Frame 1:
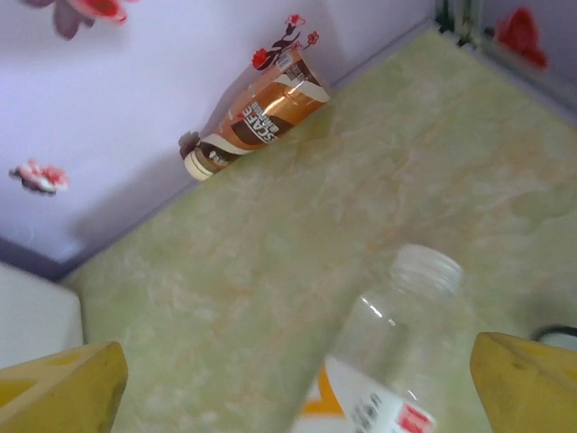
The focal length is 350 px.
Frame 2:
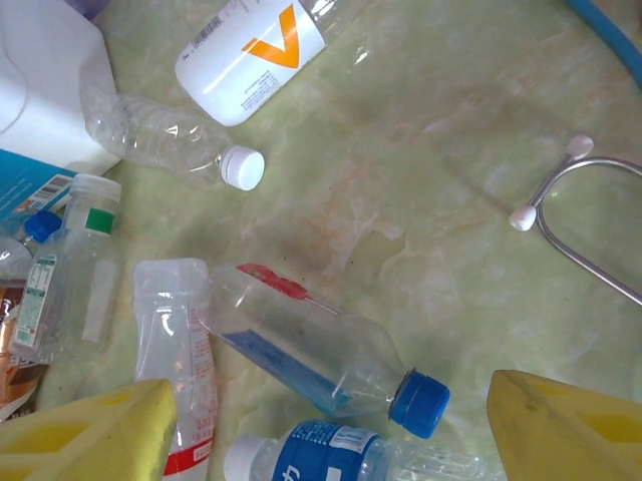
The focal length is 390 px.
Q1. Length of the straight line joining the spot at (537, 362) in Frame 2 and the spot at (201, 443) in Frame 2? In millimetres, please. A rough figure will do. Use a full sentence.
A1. Going straight from the spot at (537, 362) in Frame 2 to the spot at (201, 443) in Frame 2 covers 225 millimeters.

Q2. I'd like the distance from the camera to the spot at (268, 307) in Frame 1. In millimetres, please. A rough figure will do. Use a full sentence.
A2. The picture puts the spot at (268, 307) in Frame 1 at a depth of 291 millimeters.

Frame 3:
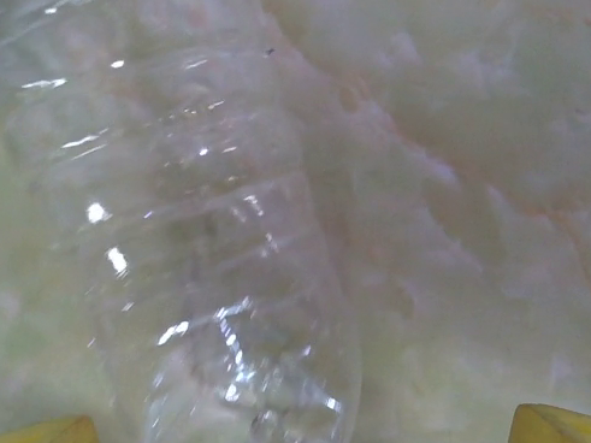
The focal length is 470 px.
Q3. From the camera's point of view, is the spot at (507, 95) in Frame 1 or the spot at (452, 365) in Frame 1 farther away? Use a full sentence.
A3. Between the spot at (507, 95) in Frame 1 and the spot at (452, 365) in Frame 1, the one that lies farther from the camera is the spot at (507, 95) in Frame 1.

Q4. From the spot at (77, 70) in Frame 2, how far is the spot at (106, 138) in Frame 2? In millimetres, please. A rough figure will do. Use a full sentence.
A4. The direct distance between the spot at (77, 70) in Frame 2 and the spot at (106, 138) in Frame 2 works out to 76 millimeters.

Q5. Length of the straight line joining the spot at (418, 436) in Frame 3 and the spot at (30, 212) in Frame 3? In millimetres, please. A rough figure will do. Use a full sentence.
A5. Taking depth into account, the spot at (418, 436) in Frame 3 and the spot at (30, 212) in Frame 3 are 129 millimeters apart.

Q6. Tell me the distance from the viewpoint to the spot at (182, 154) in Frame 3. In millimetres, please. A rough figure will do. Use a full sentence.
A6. From the lens, the spot at (182, 154) in Frame 3 is about 134 millimeters away.

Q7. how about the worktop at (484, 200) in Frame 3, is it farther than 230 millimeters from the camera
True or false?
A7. false

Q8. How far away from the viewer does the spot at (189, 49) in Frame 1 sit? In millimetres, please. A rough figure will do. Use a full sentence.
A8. The spot at (189, 49) in Frame 1 appears at a camera distance of 302 millimeters.

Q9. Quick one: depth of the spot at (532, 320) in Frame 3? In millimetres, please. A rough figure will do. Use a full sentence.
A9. The spot at (532, 320) in Frame 3 lies at roughly 132 millimeters from the camera.

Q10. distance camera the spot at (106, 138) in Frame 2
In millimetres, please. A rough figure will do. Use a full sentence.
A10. The distance between the camera and the spot at (106, 138) in Frame 2 comes out to 354 millimeters.

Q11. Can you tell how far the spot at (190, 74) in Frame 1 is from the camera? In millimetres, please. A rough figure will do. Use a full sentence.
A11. From where the picture was taken, the spot at (190, 74) in Frame 1 is about 318 millimeters away.

